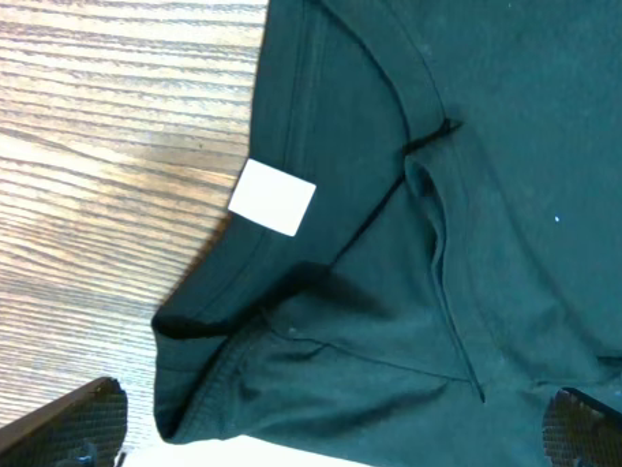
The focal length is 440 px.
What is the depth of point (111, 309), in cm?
22.8
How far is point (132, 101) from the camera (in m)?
0.200
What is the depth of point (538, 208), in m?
0.232
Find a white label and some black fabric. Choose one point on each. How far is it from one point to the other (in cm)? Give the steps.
White label: at (272, 197), depth: about 21.6 cm
Black fabric: at (525, 257), depth: about 23.8 cm
Difference in the image plane: about 13.6 cm
Depth difference = 23.8 - 21.6 = 2.2 cm
Distance = sqrt(difference in the image plane^2 + depth difference^2) = sqrt(13.6^2 + 2.2^2) = 13.8 cm
